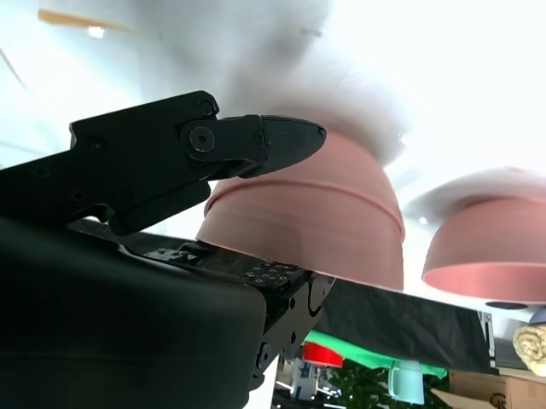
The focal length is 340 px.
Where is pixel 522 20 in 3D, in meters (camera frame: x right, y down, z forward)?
(0.096, -0.073, 0.130)

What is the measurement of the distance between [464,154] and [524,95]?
0.183 feet

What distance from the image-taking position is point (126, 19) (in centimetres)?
15.4

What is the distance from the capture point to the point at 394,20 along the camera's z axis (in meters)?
0.136

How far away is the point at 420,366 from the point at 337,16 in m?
0.904

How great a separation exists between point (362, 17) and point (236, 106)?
0.089 meters

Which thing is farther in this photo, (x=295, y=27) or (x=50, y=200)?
(x=295, y=27)

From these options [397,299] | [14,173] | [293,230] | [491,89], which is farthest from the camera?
[397,299]

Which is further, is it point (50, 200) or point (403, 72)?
point (403, 72)

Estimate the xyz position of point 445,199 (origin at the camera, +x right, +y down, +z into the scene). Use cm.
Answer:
(14.1, -0.6, 27.7)

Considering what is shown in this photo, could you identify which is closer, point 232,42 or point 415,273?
point 232,42

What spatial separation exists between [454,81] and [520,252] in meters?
0.113

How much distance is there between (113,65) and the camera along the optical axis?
0.183 m

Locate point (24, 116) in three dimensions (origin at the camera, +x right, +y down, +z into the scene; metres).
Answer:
(-0.186, -0.067, 0.247)

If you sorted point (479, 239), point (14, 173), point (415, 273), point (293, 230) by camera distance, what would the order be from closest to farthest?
1. point (14, 173)
2. point (293, 230)
3. point (479, 239)
4. point (415, 273)

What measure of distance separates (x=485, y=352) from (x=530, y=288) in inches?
29.21

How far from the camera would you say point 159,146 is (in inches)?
3.18

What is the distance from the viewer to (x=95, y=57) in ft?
0.589

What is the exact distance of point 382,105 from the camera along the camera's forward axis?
0.604ft

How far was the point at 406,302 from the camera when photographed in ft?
2.707

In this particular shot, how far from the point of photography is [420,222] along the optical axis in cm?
33.0

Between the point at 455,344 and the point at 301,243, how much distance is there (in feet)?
2.920

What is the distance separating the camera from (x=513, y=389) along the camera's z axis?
154.9cm
